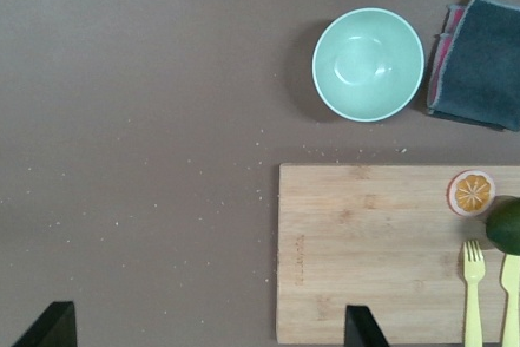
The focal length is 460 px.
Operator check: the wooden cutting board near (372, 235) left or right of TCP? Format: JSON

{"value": "right"}

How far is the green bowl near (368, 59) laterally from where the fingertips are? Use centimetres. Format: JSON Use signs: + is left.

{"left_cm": -15.5}

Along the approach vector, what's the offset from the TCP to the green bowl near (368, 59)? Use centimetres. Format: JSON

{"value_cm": 36.9}

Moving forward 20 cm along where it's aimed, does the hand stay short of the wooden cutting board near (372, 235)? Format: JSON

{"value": true}

